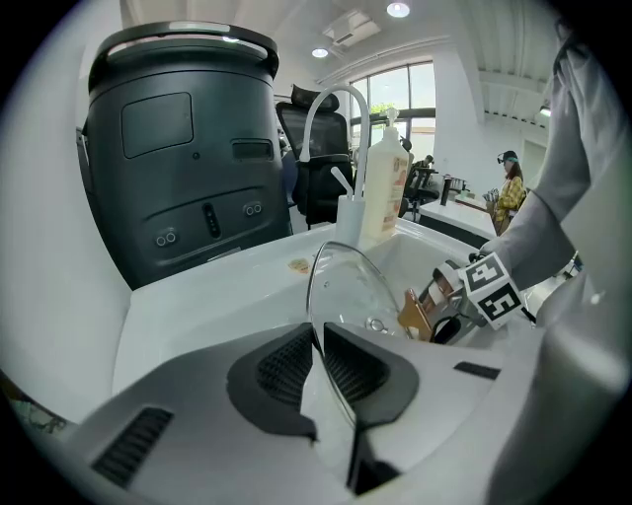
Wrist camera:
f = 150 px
Say whether the spot at x=244, y=212 is located less than 20 centimeters from the camera that shot this. Nope.
which is deeper the spot at x=447, y=314 or the spot at x=348, y=316 The more distant is the spot at x=348, y=316.
Farther one, the spot at x=187, y=280 or the spot at x=220, y=330? Probably the spot at x=187, y=280.
Can you tell how far the spot at x=269, y=248 is from the camera, in centimeters? I'd say 29.2 centimeters.
What is the Euclidean distance between the spot at x=187, y=280 and the spot at x=447, y=314, in centimeters? About 44.3 centimeters, straight-line.
